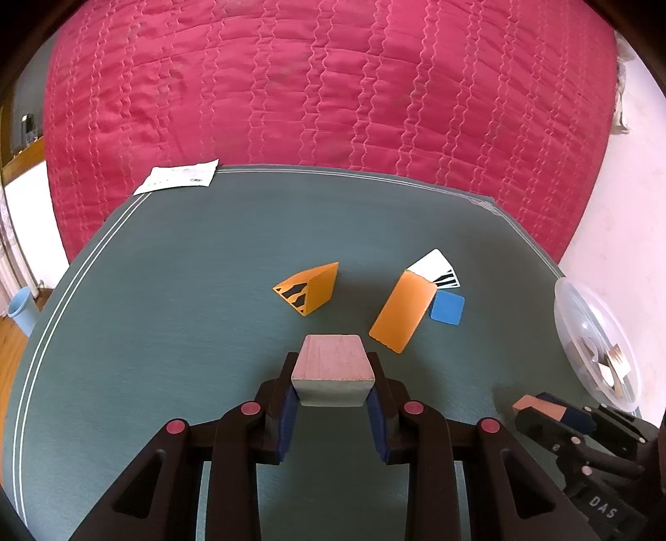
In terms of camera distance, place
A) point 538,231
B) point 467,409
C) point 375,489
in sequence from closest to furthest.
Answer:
point 375,489, point 467,409, point 538,231

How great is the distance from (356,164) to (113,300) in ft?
1.532

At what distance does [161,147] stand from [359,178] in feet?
1.343

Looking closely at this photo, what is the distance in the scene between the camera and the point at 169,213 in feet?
0.935

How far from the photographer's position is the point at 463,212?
0.423 metres

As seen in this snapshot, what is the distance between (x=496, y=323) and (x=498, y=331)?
11 millimetres

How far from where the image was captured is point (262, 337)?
179mm

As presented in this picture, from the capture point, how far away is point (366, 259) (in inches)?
10.41

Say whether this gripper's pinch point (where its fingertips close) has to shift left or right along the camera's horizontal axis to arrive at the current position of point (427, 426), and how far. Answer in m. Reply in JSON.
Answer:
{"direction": "right", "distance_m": 0.029}

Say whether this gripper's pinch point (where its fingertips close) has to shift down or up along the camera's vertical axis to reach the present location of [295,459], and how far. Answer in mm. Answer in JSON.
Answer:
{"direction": "down", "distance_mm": 60}

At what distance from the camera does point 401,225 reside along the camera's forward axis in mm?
335

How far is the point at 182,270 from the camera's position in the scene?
0.704ft

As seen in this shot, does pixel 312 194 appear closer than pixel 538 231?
Yes

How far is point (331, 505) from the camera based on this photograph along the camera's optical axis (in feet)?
0.344

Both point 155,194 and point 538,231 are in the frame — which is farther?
point 538,231

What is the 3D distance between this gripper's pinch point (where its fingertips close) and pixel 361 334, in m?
0.068

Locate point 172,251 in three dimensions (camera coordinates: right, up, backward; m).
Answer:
(-0.172, 0.044, -0.233)

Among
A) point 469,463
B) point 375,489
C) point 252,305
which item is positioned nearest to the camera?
point 469,463

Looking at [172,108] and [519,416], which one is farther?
[172,108]

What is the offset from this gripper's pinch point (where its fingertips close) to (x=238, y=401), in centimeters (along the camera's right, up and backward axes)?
(-5.9, -3.3, -1.1)

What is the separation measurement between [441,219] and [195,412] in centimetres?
40.2

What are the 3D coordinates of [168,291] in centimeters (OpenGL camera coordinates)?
(-14.7, 0.1, -19.4)

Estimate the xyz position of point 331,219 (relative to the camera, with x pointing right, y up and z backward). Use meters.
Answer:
(-0.003, 0.092, -0.315)

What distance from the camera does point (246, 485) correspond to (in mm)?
47

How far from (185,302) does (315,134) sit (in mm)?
395

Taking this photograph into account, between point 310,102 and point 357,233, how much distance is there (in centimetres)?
29.7

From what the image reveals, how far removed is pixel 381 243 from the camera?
0.293 metres
